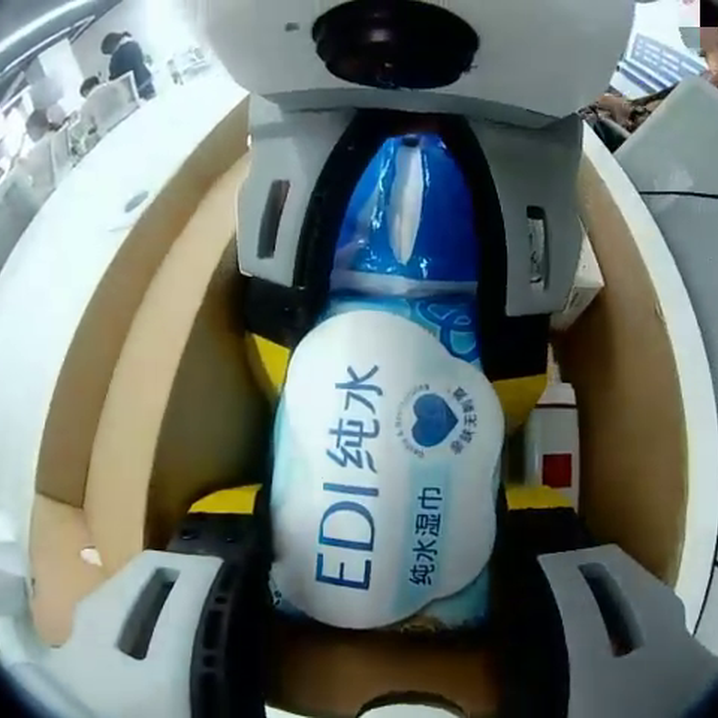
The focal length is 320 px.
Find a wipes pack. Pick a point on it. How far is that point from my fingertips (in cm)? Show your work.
Where the fingertips would meet: pixel (367, 469), depth ≈ 12.4 cm
Wipes pack: pixel (391, 425), depth ≈ 9.8 cm
Forward = object depth − fingertip depth = 9.8 − 12.4 = -2.6 cm
Right of the fingertips ≈ 0.8 cm
Down from the fingertips ≈ -2.6 cm
Distance = √(forward² + right² + down²) = √((-2.6)² + 0.8² + (-2.6)²) = 3.8 cm
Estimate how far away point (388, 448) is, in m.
0.10
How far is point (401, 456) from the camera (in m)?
0.09
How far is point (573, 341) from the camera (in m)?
0.14
